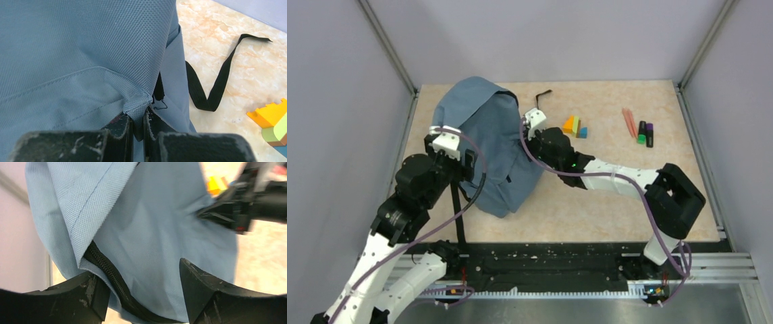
Measured from the fingertips, the black zipper located at [108, 274] is 2 in away.
